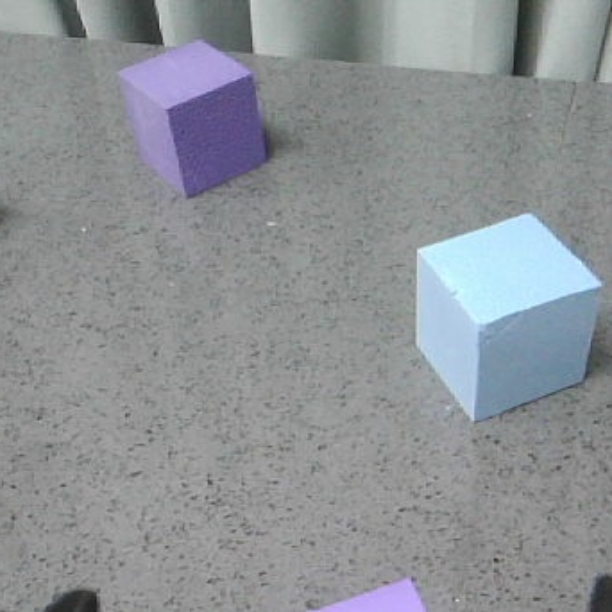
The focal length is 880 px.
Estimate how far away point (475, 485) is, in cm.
38.4
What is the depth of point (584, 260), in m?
0.482
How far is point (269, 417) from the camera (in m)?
0.417
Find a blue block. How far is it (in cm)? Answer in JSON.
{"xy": [505, 299], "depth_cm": 37.3}
